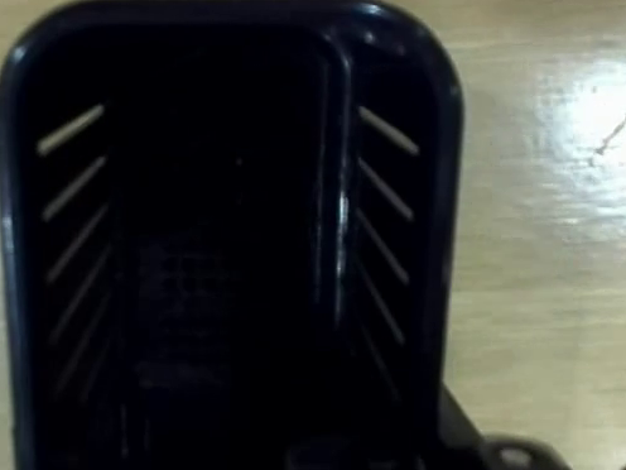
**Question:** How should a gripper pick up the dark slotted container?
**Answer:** Grip it gently but firmly by its rim and keep it level while lifting.

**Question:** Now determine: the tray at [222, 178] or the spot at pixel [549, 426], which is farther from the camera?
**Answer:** The spot at pixel [549, 426] is further.

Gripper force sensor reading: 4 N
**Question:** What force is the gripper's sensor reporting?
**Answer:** The gripper's force sensor is reporting 4 N.

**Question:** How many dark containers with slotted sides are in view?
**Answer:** One

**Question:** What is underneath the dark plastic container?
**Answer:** A pale wood-look surface

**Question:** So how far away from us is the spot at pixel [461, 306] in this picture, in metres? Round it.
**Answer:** Roughly 0.28 meters.

